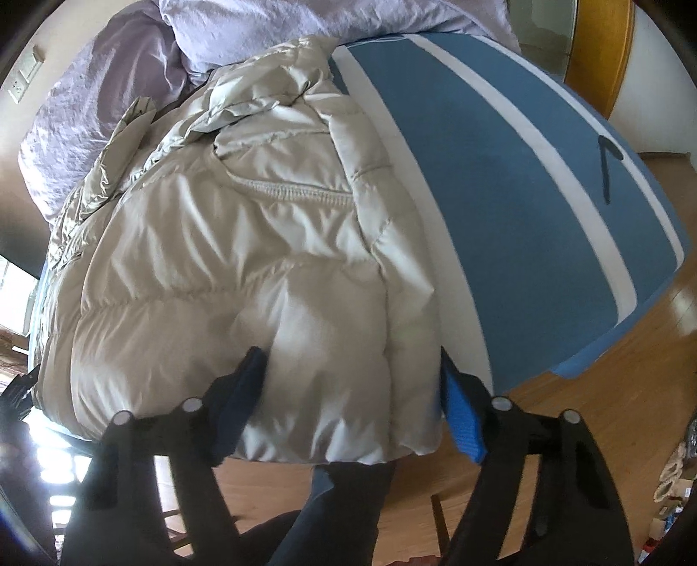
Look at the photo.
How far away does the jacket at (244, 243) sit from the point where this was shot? It's about 146 mm away.
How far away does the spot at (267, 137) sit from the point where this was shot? It's about 173 mm away.
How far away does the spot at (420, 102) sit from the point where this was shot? It's about 200 mm away.
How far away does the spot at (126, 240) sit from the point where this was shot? It's about 146 mm away.
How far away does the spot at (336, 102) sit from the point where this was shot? It's about 175 mm away.
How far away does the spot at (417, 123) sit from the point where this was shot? It's about 186 mm away.
